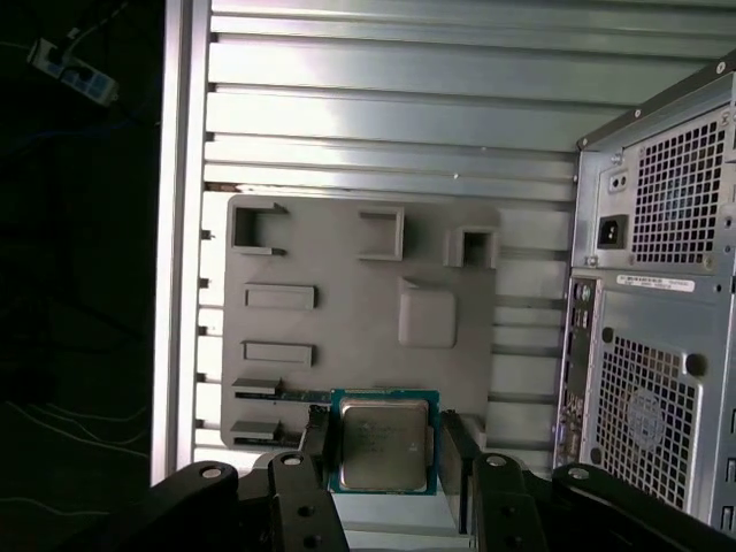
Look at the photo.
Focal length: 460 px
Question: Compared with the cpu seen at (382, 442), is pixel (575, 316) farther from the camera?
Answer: yes

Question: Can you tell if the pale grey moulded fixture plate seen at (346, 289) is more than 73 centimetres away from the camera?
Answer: no

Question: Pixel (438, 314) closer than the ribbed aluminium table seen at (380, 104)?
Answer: yes

